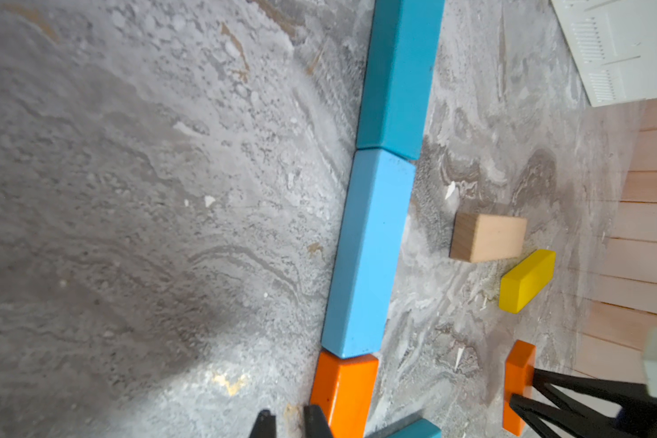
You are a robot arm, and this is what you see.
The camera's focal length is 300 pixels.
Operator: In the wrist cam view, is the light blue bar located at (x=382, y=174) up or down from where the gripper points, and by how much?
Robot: Up 56 mm
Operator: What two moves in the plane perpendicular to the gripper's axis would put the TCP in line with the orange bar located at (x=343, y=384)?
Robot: Right 25 mm, down 27 mm
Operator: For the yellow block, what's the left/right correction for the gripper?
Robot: Right 207 mm
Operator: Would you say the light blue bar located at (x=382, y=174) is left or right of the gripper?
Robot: Right
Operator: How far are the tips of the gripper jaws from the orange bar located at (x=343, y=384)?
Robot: 51 mm
